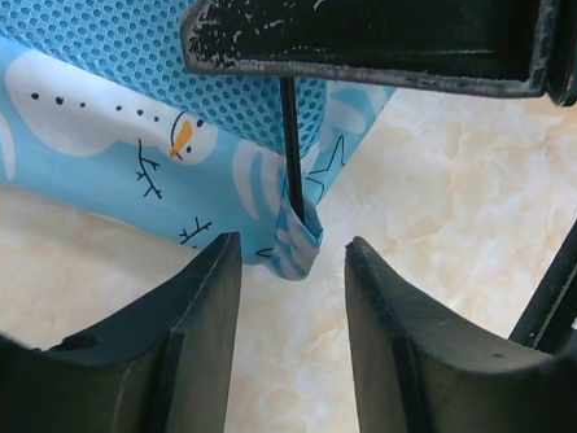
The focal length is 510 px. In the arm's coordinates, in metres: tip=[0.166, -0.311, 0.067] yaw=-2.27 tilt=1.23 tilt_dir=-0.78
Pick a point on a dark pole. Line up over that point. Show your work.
Dark pole: pixel (293, 144)
Spot straight below the gripper: (281, 258)
Gap right in the image ≈ -0.003 m
Gap up in the image ≈ 0.026 m
Image right, in the arm's axes = (cos(yaw), sin(yaw)) = (cos(-2.27), sin(-2.27)) = (-0.644, -0.765)
Image up, in the arm's axes = (-sin(yaw), cos(yaw)) = (0.765, -0.644)
Move = gap right · image right + gap up · image up = -0.003 · (-0.644, -0.765) + 0.026 · (0.765, -0.644) = (0.022, -0.014) m
Target = tip + move = (0.166, -0.311) + (0.022, -0.014) = (0.188, -0.325) m
Length of the move = √(0.022² + (-0.014)²) = 0.026 m
Lined up already (within 0.02 m)? 0.026 ≥ 0.02, so no
